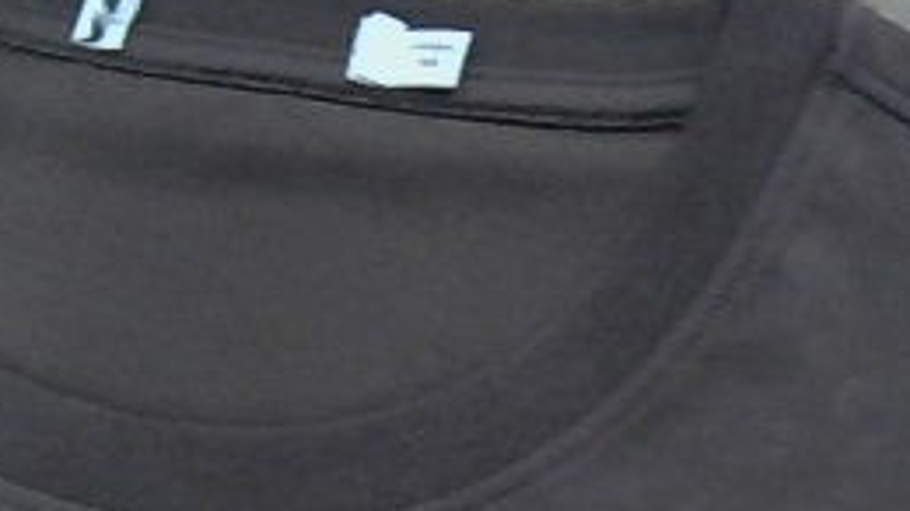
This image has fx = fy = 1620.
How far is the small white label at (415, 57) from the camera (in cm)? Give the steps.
Real size ≈ 1.8 cm
Endpoints: (355, 44), (461, 68)
Apparent size = √((461 - 355)² + (68 - 44)²) = 109 px
Distance = focal length × real size / apparent size = 1620 × 1.8 / 109 = 26.8 cm
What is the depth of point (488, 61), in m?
0.270
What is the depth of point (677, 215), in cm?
26.1
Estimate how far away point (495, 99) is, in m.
0.268
